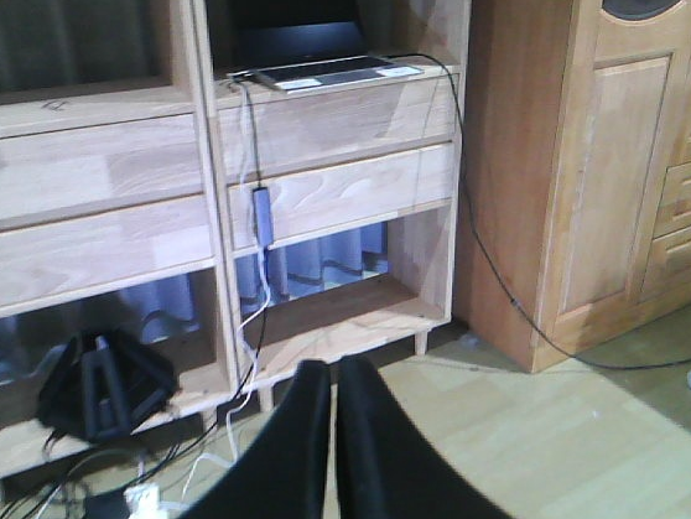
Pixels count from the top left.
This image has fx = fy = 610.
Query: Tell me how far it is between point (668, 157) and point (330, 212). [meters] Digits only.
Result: 0.88
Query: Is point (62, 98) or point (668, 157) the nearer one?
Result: point (62, 98)
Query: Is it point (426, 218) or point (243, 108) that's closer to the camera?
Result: point (243, 108)
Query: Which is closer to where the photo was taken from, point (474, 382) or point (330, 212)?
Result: point (330, 212)
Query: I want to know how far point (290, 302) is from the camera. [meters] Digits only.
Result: 1.73
